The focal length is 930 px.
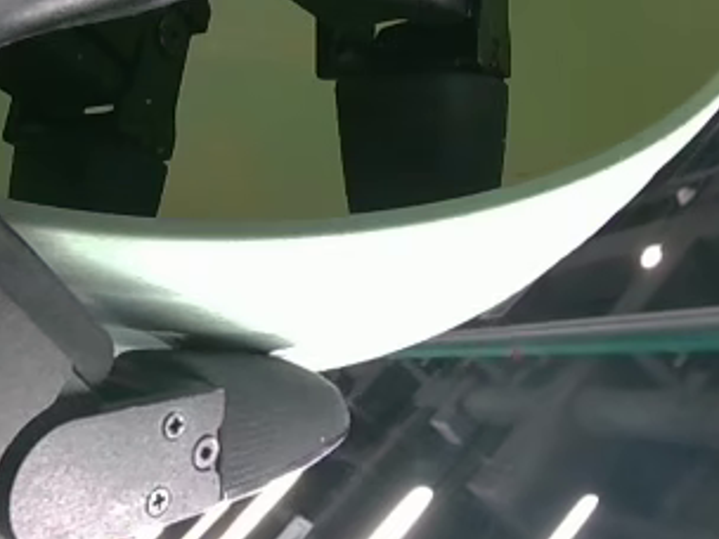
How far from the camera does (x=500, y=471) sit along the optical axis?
5.30m

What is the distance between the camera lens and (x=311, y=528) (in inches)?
244.66

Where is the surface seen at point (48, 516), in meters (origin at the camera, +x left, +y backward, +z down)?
(0.029, -0.089, 0.023)

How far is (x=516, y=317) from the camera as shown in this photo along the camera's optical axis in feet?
19.89

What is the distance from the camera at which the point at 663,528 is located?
422.9 centimetres

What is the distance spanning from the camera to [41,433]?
3.43 inches

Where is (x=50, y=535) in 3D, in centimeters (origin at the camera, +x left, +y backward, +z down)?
(2.9, -9.0, 2.5)

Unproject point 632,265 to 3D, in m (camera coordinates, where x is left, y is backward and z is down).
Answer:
(-1.607, -5.429, -0.025)

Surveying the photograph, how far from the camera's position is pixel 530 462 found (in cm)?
517.0

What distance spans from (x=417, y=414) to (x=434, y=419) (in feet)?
0.60

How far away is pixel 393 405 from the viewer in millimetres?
6407

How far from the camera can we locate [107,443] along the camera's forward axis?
3.78 inches

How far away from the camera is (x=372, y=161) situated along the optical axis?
137 millimetres
